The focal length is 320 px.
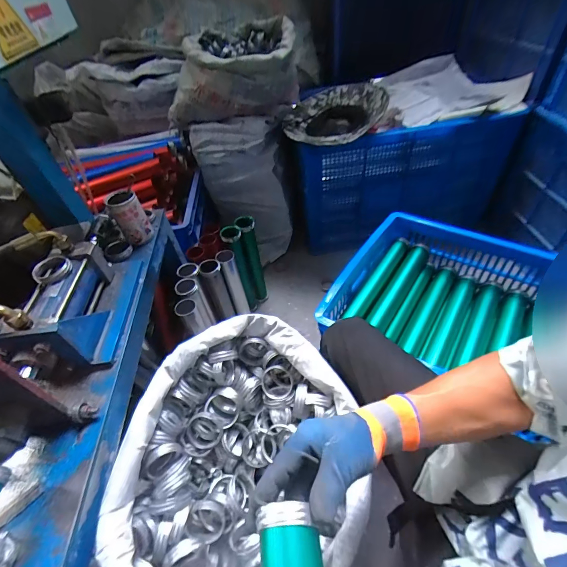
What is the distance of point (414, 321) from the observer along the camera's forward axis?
35.51 inches

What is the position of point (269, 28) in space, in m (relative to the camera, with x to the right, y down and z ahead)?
(-0.039, -0.723, 0.908)

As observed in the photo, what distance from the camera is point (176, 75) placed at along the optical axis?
1.049 meters

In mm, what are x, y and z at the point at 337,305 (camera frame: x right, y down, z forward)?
(130, 53, 772)

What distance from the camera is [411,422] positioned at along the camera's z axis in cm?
34.7

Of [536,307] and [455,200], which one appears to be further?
[455,200]

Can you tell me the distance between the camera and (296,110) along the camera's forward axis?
3.387 feet

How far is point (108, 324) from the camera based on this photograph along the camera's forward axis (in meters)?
0.563

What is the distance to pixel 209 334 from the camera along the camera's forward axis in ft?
1.828

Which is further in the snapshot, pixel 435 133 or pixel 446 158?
pixel 446 158

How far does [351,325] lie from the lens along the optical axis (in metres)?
0.576

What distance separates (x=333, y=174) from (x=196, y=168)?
479 mm

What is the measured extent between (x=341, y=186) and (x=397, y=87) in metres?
0.330

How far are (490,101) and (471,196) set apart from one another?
35.5 centimetres

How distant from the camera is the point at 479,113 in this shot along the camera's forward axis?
0.929m

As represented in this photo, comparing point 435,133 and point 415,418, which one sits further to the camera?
point 435,133

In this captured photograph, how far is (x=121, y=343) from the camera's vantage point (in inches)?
21.61

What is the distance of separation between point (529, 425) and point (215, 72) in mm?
1015

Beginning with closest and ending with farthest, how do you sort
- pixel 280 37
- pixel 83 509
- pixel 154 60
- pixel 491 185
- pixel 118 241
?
pixel 83 509, pixel 118 241, pixel 280 37, pixel 154 60, pixel 491 185

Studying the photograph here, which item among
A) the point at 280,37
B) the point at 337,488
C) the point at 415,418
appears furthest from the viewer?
the point at 280,37

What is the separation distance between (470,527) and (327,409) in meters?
0.221

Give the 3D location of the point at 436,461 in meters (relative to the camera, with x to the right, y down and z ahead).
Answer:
(0.211, 0.245, 0.441)

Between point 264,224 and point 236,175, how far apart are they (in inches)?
8.22
